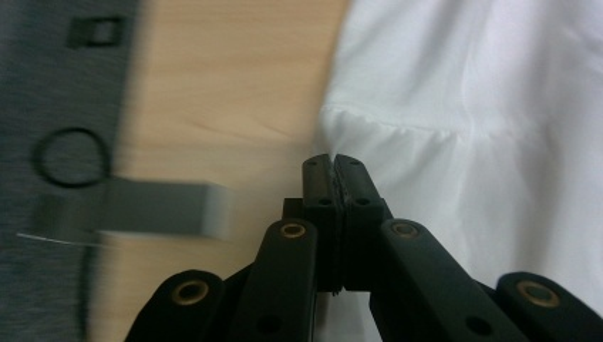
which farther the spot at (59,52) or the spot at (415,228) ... spot at (59,52)
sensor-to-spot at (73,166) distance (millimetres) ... 769
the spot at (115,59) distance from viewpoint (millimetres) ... 898
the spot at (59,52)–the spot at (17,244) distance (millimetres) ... 555
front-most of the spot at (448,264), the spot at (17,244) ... spot at (448,264)
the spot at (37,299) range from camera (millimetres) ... 694
